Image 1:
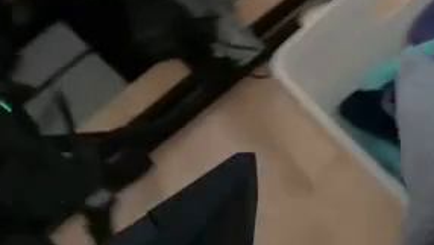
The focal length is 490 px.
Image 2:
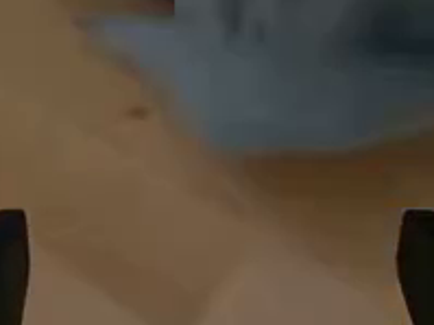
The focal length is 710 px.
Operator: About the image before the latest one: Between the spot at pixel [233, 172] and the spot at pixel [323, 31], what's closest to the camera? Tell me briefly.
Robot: Going with the spot at pixel [233, 172].
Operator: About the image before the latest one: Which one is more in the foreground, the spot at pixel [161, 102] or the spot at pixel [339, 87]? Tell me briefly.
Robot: The spot at pixel [339, 87], by the look of it.
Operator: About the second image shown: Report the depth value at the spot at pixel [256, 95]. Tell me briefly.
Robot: Roughly 25.5 cm.
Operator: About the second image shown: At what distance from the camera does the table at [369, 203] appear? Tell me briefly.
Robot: Depth: 23.5 cm.
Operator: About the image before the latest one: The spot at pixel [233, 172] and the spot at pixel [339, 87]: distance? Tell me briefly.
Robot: That's roughly 38.4 cm.
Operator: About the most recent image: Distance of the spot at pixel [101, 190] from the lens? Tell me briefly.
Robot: That's 24.7 cm.
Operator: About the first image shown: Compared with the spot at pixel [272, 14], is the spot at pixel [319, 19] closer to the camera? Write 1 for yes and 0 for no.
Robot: 1
